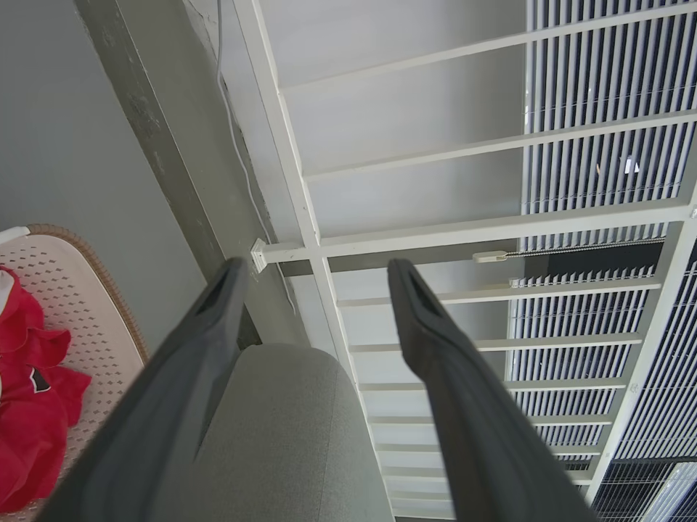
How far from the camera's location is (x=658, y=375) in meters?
1.19

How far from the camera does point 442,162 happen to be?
1015 millimetres

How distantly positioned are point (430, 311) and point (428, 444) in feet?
4.84

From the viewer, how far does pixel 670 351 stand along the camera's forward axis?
113.9 centimetres

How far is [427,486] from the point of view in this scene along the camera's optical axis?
4.887 ft

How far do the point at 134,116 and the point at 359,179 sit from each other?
2.047ft

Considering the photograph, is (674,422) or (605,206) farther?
(674,422)

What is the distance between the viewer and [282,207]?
3.591ft

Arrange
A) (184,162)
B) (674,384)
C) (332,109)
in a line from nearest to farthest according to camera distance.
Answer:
(184,162) < (332,109) < (674,384)

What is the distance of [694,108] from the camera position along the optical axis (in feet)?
2.35

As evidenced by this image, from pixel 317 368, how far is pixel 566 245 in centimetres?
71.8

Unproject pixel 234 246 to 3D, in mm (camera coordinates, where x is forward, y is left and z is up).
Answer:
(821, 272, 36)

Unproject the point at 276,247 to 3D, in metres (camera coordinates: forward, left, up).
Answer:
(0.935, 0.193, 0.037)

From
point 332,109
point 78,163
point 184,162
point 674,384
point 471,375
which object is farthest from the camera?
point 674,384

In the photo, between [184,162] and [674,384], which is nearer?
[184,162]

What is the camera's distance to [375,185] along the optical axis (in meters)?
1.07

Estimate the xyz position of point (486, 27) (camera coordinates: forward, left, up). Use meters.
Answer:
(0.822, -0.317, 0.536)

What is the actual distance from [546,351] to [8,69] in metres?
1.35

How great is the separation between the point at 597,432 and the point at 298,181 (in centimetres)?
129.7

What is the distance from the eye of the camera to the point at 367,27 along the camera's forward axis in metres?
0.83

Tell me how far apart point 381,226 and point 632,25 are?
0.71 metres

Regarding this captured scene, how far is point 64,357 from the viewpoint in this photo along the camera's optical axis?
397mm
